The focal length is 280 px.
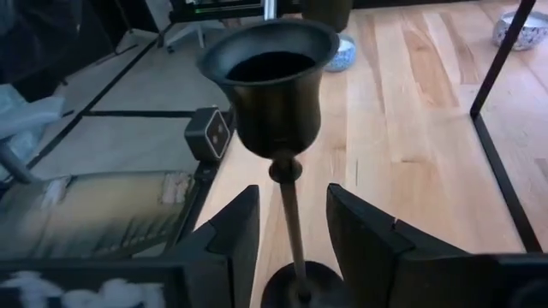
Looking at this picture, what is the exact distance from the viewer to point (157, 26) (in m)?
2.71

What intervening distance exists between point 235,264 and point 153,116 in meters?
1.92

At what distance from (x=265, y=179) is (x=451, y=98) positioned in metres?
0.25

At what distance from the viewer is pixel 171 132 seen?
65.23 inches

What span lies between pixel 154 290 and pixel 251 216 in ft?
0.15

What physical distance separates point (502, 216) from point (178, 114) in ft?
5.76

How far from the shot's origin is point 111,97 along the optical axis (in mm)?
2041

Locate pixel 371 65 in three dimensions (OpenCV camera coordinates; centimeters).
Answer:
(14.7, -13.3, 41.9)

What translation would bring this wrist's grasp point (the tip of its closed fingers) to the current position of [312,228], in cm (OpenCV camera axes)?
(2.4, 4.9, 14.1)

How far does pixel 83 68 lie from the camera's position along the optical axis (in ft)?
7.84

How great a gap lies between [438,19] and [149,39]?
282.0 centimetres

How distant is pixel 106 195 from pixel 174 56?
6.956 ft

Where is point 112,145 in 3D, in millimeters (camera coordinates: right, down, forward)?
(-951, -47, 1649)

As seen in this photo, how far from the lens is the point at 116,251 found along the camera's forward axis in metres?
0.49

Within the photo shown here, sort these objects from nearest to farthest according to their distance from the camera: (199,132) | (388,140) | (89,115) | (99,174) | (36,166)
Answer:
1. (199,132)
2. (388,140)
3. (99,174)
4. (36,166)
5. (89,115)

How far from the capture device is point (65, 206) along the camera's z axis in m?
0.48

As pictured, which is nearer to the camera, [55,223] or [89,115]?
[55,223]

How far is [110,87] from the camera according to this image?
215.0 centimetres

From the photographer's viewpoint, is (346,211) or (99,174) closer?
(346,211)

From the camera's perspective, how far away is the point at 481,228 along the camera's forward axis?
22.9 centimetres

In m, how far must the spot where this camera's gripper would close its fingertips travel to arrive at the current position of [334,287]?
0.13

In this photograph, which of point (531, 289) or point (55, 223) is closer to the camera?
point (531, 289)

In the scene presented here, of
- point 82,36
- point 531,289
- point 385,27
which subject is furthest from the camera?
point 82,36

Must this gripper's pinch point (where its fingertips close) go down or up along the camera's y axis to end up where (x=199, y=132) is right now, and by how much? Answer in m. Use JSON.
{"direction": "up", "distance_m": 0.040}

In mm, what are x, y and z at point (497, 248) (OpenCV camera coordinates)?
(176, 74, 216)

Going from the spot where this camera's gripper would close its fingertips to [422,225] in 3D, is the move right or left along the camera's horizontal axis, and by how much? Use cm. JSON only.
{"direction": "right", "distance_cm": 11.7}

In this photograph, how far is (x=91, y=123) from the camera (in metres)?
1.85
